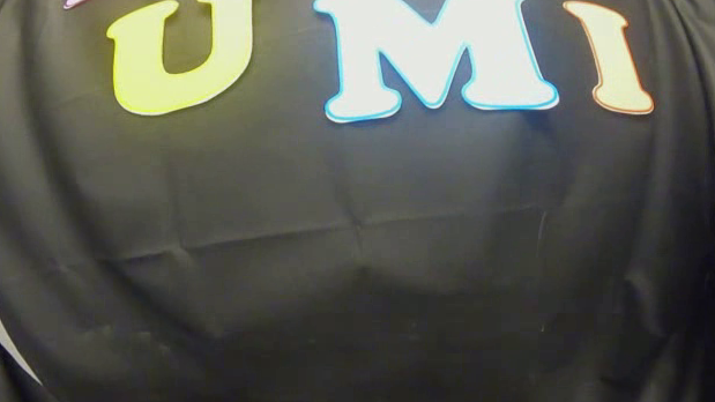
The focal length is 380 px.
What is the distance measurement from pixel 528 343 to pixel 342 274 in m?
0.372

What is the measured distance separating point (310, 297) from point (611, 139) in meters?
0.616

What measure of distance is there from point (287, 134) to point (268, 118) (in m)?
0.047

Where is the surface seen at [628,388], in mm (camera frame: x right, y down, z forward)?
(643, 451, 608)

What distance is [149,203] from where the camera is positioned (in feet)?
2.019

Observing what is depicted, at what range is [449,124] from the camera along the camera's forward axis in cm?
57.1

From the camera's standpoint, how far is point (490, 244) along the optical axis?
1.884 ft

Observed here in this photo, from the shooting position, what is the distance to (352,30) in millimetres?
578

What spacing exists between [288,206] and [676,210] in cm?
73.1

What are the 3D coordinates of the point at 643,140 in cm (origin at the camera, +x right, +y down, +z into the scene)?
(51.9, -17.7, 55.8)

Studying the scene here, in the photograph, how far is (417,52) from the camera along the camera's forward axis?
22.39 inches

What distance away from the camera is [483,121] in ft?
1.856

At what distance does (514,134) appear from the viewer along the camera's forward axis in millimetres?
563

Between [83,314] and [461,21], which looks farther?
[83,314]

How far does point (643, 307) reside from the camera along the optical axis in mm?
589

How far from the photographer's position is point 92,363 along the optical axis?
0.622 meters

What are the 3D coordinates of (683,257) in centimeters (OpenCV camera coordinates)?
(65.3, 7.0, 55.1)

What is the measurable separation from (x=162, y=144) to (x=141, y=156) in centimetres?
4.8

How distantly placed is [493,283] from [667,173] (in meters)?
0.450
